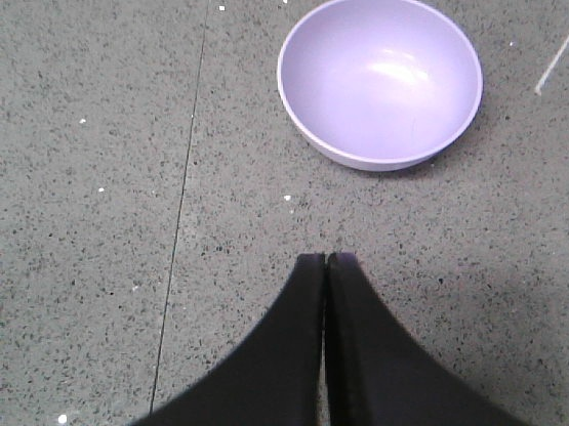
Q: Is the bowl seen at column 379, row 79 sitting left or right of the fingertips?
A: Right
